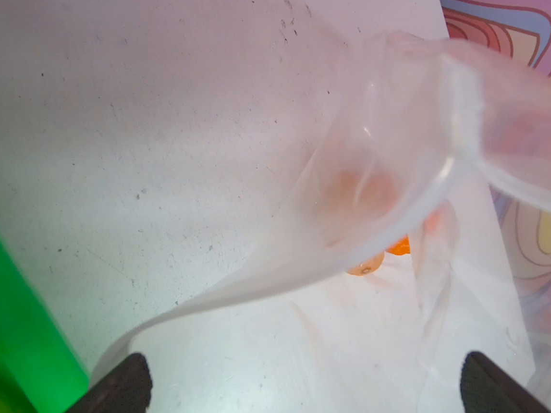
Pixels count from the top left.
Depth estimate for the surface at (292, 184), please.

Roughly 30.2 cm

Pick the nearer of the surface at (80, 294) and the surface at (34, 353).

The surface at (34, 353)

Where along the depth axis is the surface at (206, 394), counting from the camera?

Roughly 24.9 cm

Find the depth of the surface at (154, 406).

Roughly 23.2 cm

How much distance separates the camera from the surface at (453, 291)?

Roughly 41.6 cm

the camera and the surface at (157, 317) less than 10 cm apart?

No

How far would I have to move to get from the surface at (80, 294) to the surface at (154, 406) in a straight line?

Roughly 8.6 cm

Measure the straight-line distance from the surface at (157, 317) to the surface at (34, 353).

Roughly 11.1 cm

